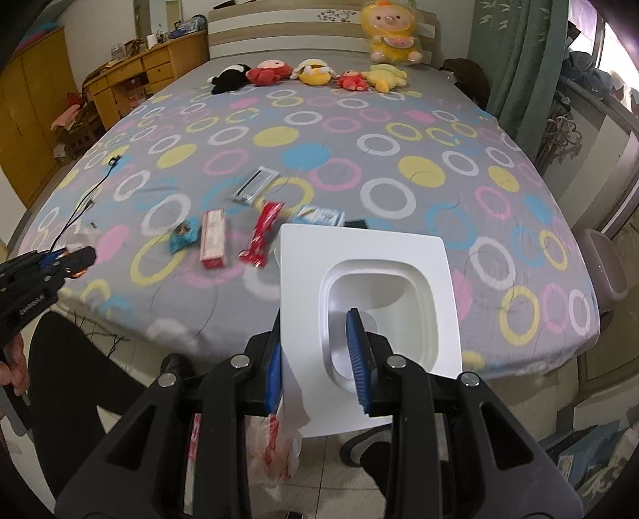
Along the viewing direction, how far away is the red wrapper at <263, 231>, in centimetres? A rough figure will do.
35 centimetres
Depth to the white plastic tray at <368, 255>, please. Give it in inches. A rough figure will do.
5 inches
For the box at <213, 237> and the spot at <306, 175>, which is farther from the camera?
the spot at <306, 175>
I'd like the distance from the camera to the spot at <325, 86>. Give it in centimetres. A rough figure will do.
82 centimetres
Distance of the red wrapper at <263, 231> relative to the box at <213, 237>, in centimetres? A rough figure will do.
8 centimetres
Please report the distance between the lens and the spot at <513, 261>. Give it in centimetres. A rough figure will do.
35 centimetres
